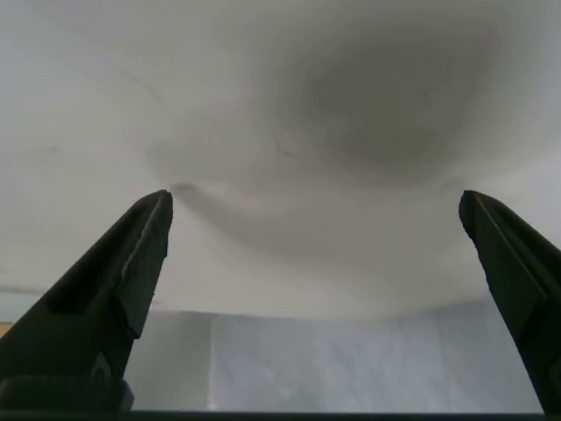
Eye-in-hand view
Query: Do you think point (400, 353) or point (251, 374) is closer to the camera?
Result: point (400, 353)
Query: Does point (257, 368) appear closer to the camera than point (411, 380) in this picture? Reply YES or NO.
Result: NO
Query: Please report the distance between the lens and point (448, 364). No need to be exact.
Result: 0.64 m
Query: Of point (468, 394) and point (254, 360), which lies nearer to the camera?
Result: point (468, 394)
